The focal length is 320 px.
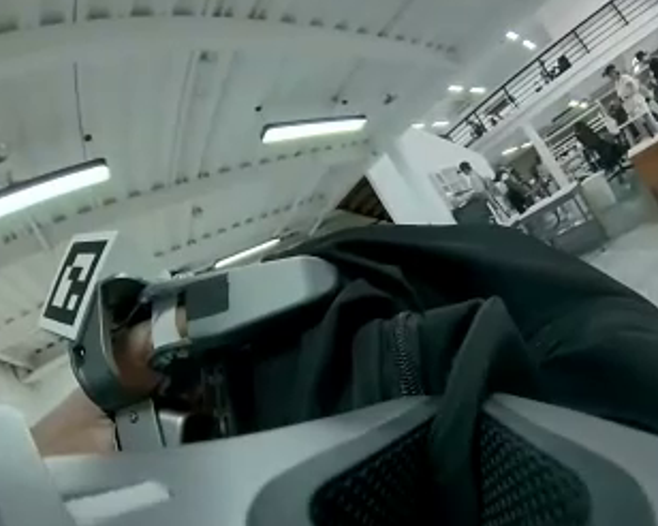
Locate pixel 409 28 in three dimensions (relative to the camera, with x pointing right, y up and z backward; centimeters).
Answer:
(57.6, 213.0, -249.9)

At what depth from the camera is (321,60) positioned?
8.358 ft

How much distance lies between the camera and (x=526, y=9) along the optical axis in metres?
2.313

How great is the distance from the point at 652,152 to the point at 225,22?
11.231 ft

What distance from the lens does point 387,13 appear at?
2.240 meters

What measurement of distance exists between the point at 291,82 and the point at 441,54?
1.666 m

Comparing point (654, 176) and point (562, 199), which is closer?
point (654, 176)

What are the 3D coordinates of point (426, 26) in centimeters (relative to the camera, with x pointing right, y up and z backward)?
(75.3, 223.9, -254.4)

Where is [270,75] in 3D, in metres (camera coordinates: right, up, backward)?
(-0.552, 1.462, -2.504)

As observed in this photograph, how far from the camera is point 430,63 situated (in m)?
2.896

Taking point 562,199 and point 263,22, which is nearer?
point 263,22

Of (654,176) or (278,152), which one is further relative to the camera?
(278,152)

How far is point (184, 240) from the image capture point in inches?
183.17

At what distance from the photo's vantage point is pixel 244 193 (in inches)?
169.91

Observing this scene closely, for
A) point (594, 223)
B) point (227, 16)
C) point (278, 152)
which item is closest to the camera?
point (227, 16)

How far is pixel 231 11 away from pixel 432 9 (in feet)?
5.768

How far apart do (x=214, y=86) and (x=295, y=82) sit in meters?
0.720

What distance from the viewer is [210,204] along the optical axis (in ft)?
13.481

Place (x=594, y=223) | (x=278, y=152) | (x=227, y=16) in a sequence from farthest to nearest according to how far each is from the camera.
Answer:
(x=278, y=152)
(x=594, y=223)
(x=227, y=16)

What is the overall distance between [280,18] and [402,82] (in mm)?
1923

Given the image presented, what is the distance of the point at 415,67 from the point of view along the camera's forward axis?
317.1 centimetres

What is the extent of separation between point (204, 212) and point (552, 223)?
13.924ft

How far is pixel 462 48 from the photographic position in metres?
3.020
